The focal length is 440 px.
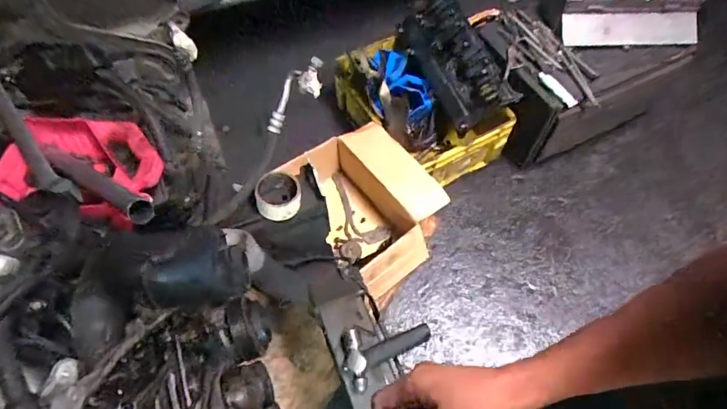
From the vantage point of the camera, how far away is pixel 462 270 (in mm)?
1419

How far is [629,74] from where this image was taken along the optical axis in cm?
150.2

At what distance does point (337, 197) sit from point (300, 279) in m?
0.475

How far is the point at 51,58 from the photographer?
2.617 ft

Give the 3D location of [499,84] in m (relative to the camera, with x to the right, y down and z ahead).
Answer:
(0.443, -0.391, 1.434)

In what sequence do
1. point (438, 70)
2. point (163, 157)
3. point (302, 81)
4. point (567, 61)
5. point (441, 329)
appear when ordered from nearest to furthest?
point (163, 157), point (302, 81), point (441, 329), point (567, 61), point (438, 70)

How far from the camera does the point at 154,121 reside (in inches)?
25.00

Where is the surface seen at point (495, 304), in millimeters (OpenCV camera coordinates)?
(407, 310, 1365)

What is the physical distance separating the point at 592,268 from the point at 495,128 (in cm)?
55.7

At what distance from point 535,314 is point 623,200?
0.534 meters

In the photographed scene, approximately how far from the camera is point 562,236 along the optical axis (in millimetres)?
1480

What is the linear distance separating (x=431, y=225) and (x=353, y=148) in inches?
14.80

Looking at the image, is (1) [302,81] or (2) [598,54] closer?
(1) [302,81]

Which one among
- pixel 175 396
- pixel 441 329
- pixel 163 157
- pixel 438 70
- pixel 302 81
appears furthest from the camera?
pixel 438 70

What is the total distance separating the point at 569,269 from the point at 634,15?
909mm

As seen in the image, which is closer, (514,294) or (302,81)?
(302,81)

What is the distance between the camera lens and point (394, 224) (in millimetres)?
1497

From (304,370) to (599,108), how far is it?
1.272 m

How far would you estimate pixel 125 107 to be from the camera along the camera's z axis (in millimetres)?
840

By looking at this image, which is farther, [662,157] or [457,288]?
[662,157]

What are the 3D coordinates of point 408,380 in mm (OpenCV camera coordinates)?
(41, 159, 397)

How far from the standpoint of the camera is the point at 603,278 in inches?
55.66

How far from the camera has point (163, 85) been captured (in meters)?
0.845
